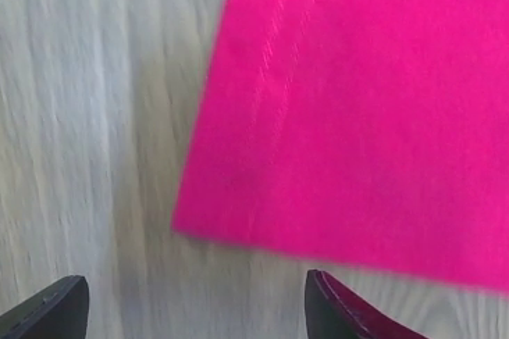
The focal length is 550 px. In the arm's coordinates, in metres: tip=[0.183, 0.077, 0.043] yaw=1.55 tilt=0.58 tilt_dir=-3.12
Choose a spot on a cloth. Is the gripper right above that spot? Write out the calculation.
Cloth: at (429, 104)
Where the gripper would land: (199, 254)
Error right in the picture ≈ 0.065 m
Error up in the picture ≈ 0.046 m
Picture right, in the arm's axes = (cos(yaw), sin(yaw)) = (cos(1.55), sin(1.55)) = (0.021, 1.000)
Picture up, in the arm's axes = (-sin(yaw), cos(yaw)) = (-1.000, 0.021)
Move = error right × picture right + error up × picture up = 0.065 × (0.021, 1.000) + 0.046 × (-1.000, 0.021) = (-0.045, 0.066) m
Goal = tip + move = (0.183, 0.077) + (-0.045, 0.066) = (0.138, 0.143) m
Distance to move = √((-0.045)² + 0.066²) = 0.080 m
Lined up (within 0.02 m)? 0.080 ≥ 0.02, so no
